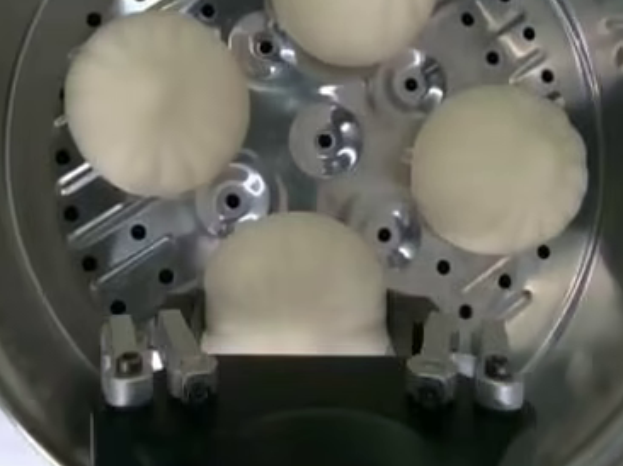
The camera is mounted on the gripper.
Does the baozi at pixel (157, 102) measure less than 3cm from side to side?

no

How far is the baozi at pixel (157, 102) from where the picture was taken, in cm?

about 20.4cm

